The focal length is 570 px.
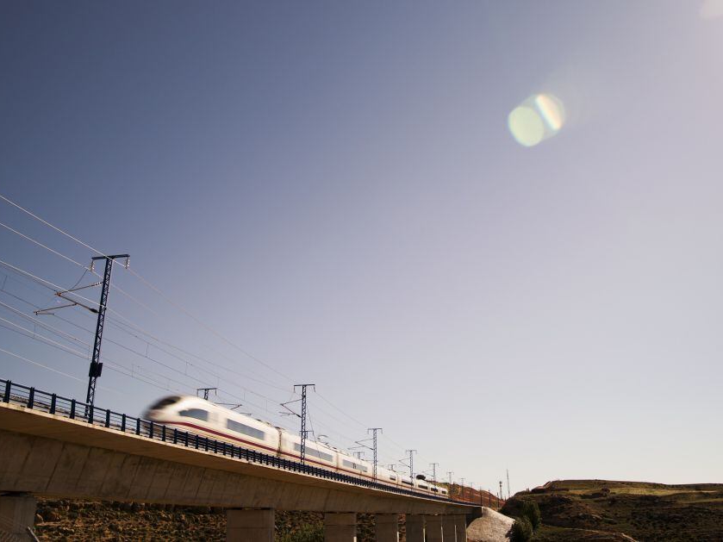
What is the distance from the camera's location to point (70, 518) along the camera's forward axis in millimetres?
55442

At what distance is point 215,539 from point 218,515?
4.34 metres

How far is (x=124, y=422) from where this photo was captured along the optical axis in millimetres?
24252

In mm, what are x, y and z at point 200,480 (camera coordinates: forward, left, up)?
(31966, 8931, -11603)

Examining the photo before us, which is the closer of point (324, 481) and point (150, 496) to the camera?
point (150, 496)

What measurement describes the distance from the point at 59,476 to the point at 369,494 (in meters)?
38.1

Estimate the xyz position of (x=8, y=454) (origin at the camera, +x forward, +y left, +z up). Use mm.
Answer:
(20466, 12437, -6462)

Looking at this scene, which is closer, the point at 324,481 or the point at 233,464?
the point at 233,464

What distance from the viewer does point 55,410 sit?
20.7 m

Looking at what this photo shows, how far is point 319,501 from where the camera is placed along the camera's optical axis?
4678cm

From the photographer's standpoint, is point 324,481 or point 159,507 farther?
point 159,507

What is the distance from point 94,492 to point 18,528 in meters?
3.72

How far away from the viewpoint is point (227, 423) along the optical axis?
3938cm

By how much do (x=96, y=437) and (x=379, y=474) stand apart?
50225mm

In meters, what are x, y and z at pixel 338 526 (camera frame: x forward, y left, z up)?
(52.19, 2.12, -23.20)

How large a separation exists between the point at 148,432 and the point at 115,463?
5.93 ft

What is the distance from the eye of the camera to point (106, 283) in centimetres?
2877

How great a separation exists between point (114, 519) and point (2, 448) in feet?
148

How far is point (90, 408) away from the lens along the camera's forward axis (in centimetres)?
2245

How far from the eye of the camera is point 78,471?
23538 millimetres

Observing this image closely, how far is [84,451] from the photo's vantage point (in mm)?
23833

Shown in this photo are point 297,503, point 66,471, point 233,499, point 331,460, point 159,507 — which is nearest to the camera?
point 66,471

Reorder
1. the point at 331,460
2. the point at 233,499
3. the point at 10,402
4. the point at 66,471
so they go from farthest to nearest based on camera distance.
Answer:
the point at 331,460 → the point at 233,499 → the point at 66,471 → the point at 10,402
